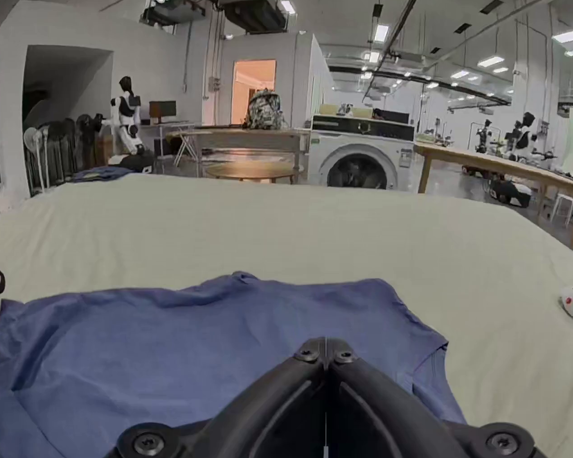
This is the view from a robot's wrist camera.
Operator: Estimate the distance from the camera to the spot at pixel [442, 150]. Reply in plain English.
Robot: Approximately 4 feet.
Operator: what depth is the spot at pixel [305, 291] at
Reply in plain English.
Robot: Roughly 1 foot from the viewpoint.
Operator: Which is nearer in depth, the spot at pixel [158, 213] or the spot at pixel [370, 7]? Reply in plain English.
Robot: The spot at pixel [158, 213] is closest.
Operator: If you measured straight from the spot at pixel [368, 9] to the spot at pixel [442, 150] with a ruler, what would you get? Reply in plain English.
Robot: My estimate is 27 feet.
